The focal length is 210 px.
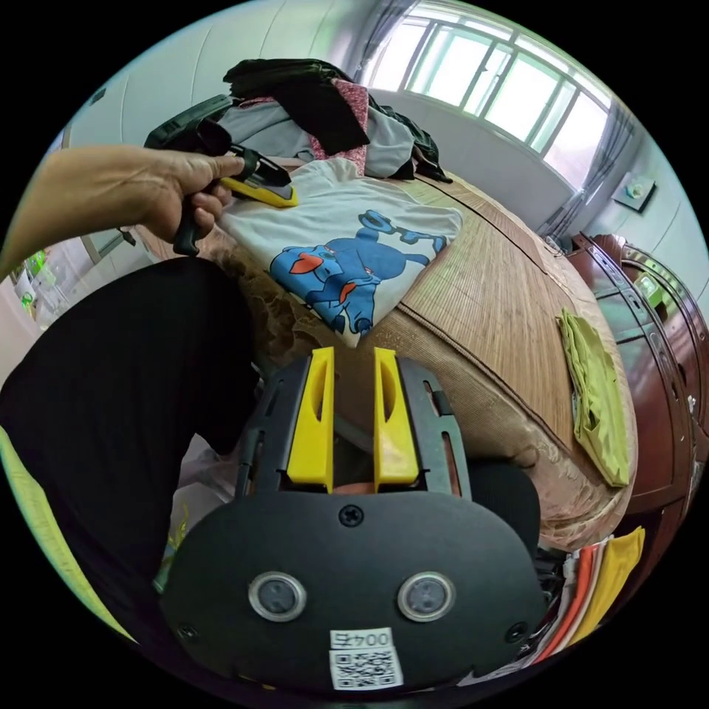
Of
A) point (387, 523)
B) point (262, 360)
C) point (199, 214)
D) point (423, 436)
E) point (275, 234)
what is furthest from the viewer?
point (262, 360)

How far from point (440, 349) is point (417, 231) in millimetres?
225

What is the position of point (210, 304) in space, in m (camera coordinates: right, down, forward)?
(-0.177, -0.069, 0.209)

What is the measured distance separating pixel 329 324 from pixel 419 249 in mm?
189

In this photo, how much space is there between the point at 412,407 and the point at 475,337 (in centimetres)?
20.5

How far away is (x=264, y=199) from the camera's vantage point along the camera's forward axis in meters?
0.223

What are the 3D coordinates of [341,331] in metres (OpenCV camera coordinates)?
(-0.015, -0.028, 0.191)

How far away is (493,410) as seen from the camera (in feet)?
0.671

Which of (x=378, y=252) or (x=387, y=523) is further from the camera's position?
(x=378, y=252)

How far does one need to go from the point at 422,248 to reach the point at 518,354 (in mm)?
215

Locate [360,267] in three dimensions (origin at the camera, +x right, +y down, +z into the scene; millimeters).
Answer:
(3, -103, 213)

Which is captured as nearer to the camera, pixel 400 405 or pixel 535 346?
pixel 400 405

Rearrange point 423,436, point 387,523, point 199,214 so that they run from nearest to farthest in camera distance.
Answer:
point 387,523, point 423,436, point 199,214

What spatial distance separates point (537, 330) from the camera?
320 millimetres

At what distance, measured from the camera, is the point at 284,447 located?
6.8 centimetres

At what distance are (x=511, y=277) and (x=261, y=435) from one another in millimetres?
579

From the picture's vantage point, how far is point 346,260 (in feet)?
0.702

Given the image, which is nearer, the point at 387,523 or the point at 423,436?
the point at 387,523

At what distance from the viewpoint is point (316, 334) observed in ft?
0.764

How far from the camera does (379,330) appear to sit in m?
0.211

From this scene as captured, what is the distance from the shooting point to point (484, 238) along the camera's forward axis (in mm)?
479

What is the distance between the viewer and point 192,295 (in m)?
0.184

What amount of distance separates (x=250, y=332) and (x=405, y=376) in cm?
27.5
